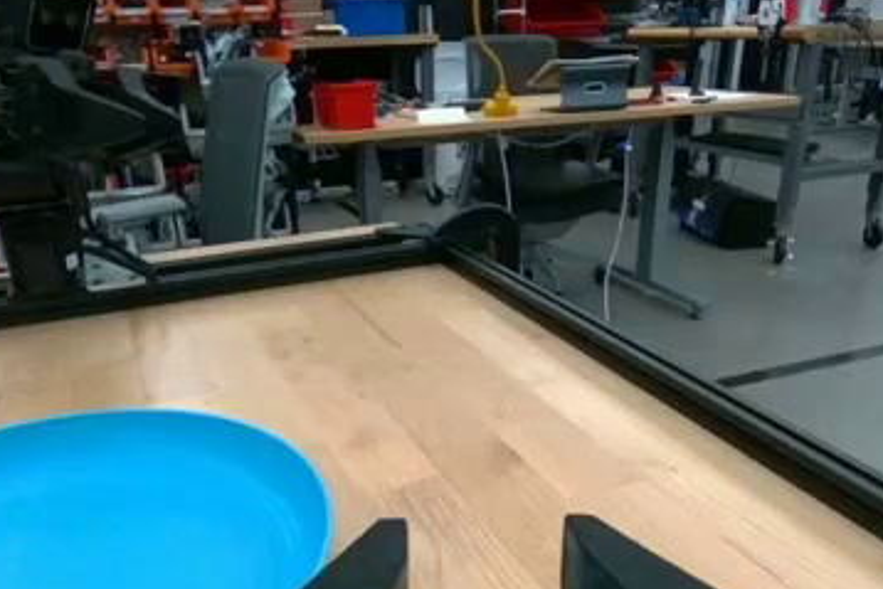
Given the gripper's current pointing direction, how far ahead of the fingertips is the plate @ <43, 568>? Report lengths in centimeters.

Around 21.4 centimeters to go.

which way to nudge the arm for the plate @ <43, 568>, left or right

Left for the plate @ <43, 568>.

